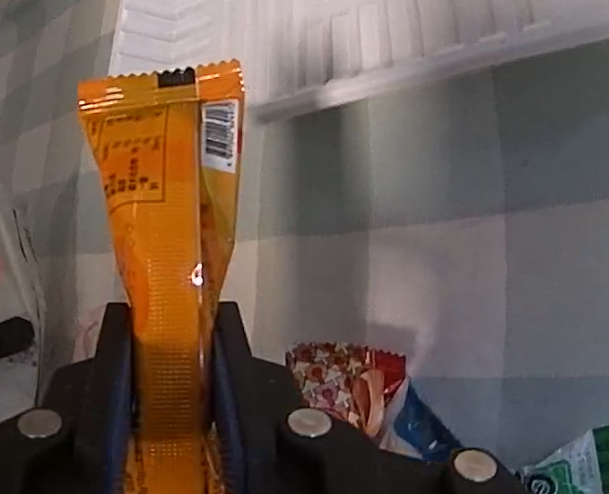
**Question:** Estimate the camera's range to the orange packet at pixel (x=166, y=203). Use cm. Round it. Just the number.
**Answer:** 11

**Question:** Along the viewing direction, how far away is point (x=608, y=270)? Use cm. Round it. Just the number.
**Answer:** 15

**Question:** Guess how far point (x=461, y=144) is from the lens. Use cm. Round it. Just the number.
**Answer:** 19

